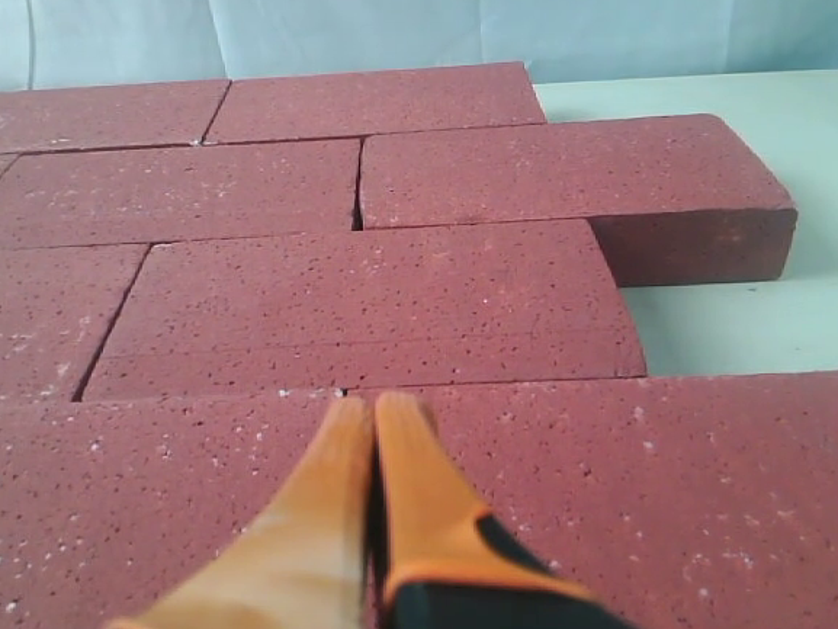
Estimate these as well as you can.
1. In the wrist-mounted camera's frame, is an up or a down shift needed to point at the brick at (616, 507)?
Down.
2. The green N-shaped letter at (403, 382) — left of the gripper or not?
Not found.
